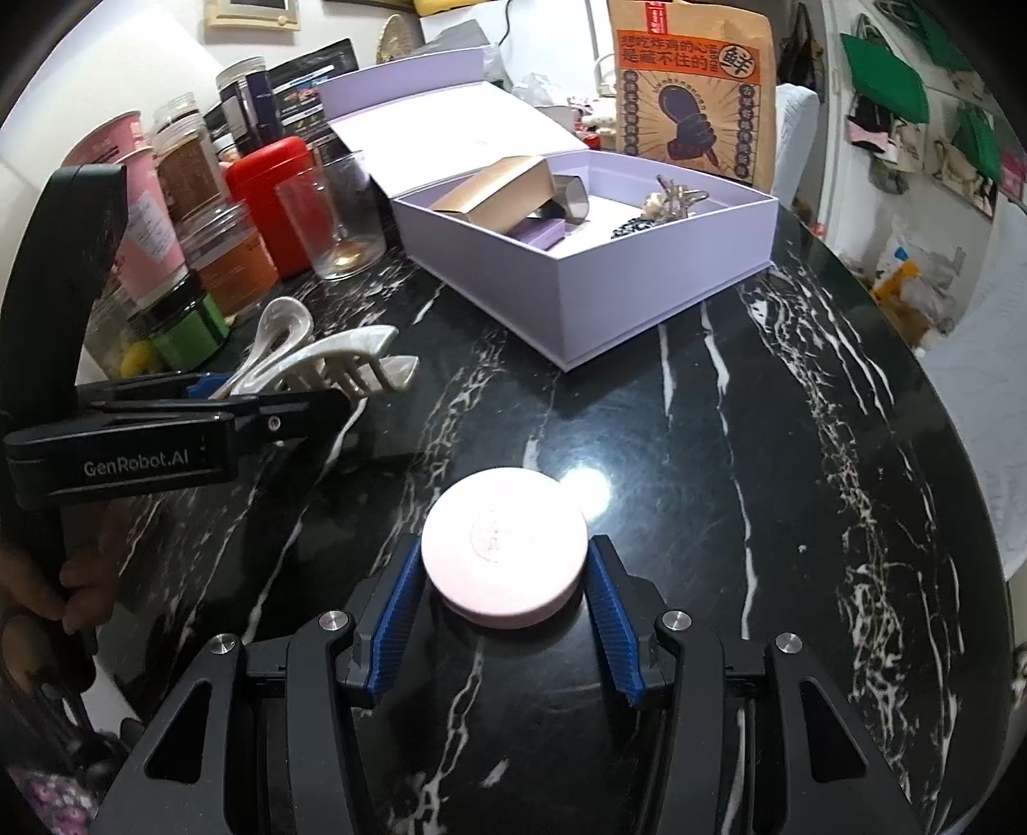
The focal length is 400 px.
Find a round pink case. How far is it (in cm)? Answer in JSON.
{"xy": [504, 556], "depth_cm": 10.7}
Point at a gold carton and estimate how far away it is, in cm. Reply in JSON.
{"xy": [508, 187], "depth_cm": 24.1}
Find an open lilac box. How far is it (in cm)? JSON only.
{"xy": [642, 283], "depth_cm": 18.0}
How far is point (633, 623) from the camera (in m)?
0.076
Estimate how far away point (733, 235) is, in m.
0.196
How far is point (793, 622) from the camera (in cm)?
9.7
